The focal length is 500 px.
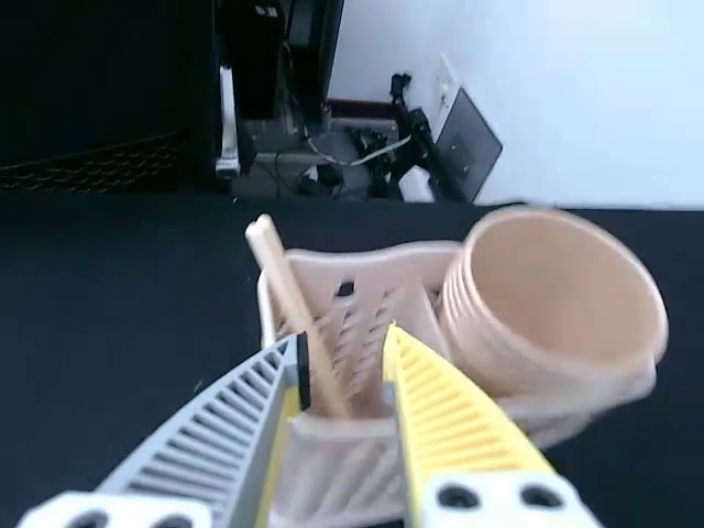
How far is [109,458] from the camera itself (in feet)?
0.95

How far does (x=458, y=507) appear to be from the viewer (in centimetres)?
7.4

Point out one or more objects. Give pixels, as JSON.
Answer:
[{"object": "single chopstick", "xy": [285, 289]}]

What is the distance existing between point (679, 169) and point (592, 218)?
354 mm

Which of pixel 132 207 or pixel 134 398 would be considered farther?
pixel 132 207

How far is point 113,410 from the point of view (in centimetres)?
30.5

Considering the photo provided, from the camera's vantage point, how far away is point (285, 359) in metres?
0.11

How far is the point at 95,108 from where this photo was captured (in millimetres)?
450

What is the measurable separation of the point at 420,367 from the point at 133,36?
41.5cm

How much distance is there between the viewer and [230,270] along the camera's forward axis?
1.251 ft

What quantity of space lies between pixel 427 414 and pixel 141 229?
0.35 m

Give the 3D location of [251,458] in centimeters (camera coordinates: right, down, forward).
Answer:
(-1.5, 3.4, 8.6)

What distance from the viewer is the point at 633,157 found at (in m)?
0.79

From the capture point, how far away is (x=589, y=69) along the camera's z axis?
858 mm

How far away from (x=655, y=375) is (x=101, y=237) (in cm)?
43.0

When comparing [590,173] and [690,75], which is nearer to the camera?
[690,75]

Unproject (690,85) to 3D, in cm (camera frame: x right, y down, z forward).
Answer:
(48.5, -23.9, 69.1)

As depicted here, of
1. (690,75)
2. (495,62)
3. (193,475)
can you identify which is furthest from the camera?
(495,62)
